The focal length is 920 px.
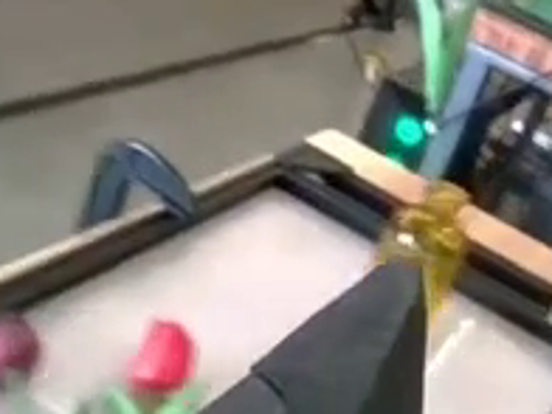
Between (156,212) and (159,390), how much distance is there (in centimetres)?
20.3

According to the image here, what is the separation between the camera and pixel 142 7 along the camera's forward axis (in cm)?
370.1

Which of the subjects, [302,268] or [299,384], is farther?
[302,268]

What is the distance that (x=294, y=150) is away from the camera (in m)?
0.91

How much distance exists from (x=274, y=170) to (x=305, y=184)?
0.03m

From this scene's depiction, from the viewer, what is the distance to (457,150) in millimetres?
2020

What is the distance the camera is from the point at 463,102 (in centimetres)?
188.8

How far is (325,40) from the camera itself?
157.97 inches

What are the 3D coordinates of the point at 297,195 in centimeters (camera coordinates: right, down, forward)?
(2.2, -1.1, 86.0)

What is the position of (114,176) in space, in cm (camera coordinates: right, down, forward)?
(-12.6, -2.6, 77.3)

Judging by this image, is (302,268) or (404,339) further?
(302,268)

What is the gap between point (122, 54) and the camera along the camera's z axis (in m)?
3.25

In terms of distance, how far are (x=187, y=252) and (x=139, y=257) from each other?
0.131ft

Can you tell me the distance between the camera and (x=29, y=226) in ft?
7.42

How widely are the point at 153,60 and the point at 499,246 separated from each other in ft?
8.33

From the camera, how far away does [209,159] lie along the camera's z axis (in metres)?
2.79

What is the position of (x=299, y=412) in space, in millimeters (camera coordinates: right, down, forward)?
(2, 15, 69)

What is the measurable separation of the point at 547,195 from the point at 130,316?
216.2 cm

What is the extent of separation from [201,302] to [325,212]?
0.20 meters

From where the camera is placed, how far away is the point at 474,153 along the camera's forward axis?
218.5cm
